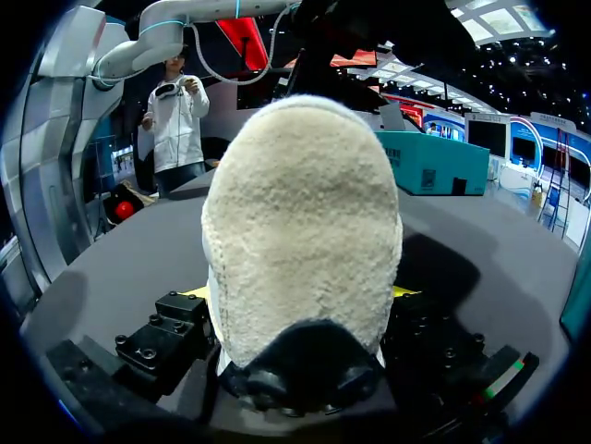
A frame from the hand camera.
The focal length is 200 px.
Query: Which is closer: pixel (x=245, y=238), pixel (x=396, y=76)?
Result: Pixel (x=245, y=238) is nearer.
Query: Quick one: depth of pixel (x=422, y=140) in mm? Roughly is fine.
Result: Roughly 334 mm.
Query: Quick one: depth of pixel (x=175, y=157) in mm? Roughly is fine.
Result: It's 1126 mm away.
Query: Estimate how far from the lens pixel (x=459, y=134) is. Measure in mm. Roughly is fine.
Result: It's about 4306 mm away.
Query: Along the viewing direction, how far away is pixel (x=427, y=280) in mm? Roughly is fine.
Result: Looks like 145 mm.
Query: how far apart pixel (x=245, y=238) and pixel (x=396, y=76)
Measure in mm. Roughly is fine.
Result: Around 6497 mm.
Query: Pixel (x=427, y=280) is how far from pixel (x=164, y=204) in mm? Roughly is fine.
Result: About 475 mm.
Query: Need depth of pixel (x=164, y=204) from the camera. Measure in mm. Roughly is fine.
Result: It's roughly 360 mm from the lens.
